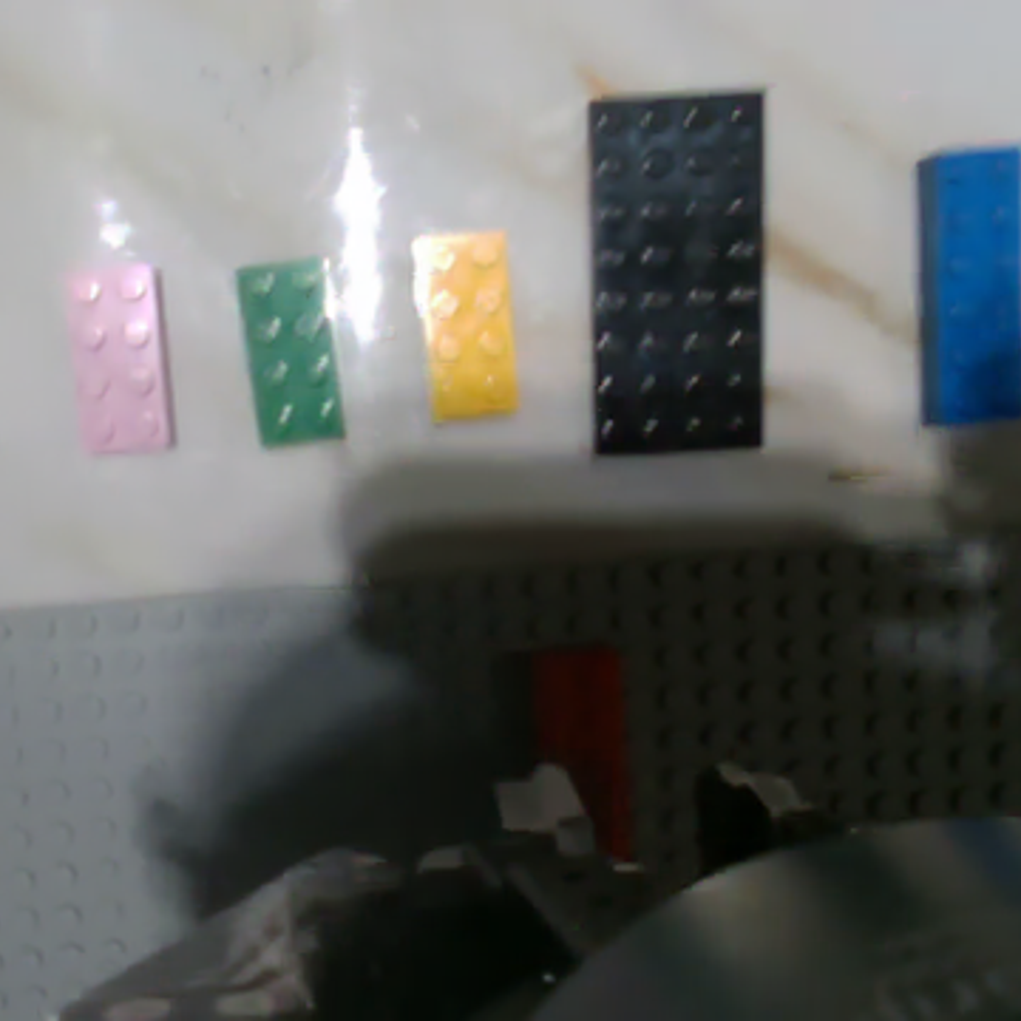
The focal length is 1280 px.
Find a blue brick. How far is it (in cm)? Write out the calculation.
Position in the image: (974, 282)
Edges: (969, 152), (974, 421)
Span in pixels = √((974 - 969)² + (421 - 152)²) = 269 px
Actual span ≈ 4.8 cm
Depth = focal length · actual span / span in pixels = 1280 · 4.8 / 269 = 22.8 cm
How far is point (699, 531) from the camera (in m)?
0.246
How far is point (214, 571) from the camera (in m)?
0.243
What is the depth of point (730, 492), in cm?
24.5
